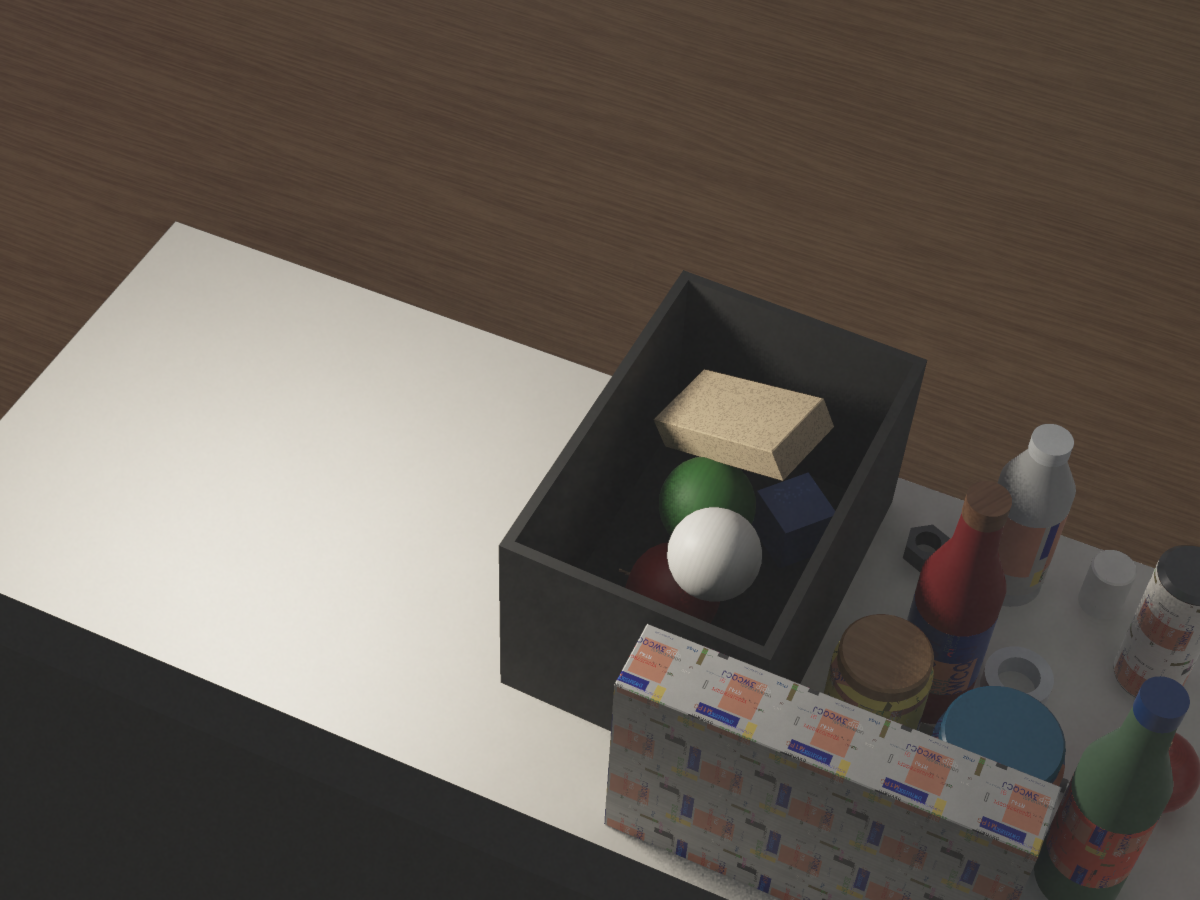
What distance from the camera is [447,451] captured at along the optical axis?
1.531 metres

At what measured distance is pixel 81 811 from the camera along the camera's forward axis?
805 millimetres

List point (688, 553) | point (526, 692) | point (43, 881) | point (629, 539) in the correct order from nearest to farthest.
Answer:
1. point (43, 881)
2. point (688, 553)
3. point (526, 692)
4. point (629, 539)

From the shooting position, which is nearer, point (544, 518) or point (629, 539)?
point (544, 518)

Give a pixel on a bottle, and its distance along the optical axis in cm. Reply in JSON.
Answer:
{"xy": [962, 596], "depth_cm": 126.4}

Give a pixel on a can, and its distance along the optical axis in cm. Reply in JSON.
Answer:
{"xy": [1164, 623], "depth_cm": 132.3}

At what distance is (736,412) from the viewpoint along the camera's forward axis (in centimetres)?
135.3

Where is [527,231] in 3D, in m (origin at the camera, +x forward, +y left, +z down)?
(3.072, 0.120, -0.361)

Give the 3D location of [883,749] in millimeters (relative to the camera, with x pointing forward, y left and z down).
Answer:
(1152, -176, 186)

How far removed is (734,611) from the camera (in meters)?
1.434

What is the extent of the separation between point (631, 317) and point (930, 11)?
39.19 inches

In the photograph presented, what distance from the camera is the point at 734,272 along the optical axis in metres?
3.026

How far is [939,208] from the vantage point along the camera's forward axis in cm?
314.2

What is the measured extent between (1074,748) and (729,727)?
1.128 ft

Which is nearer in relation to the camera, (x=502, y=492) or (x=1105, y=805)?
(x=1105, y=805)

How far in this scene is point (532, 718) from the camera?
1369mm

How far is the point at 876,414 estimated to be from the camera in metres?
1.437

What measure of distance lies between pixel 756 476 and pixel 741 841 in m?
0.365

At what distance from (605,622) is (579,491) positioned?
0.134m
